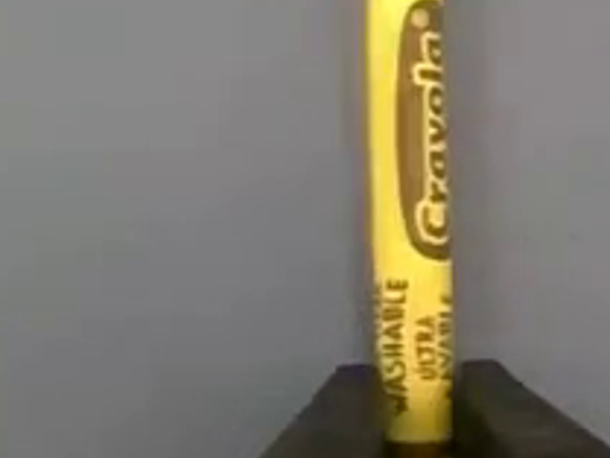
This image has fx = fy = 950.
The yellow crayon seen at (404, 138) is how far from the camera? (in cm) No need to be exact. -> 9 centimetres
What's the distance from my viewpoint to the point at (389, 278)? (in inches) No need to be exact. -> 4 inches
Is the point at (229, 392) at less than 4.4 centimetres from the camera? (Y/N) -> N
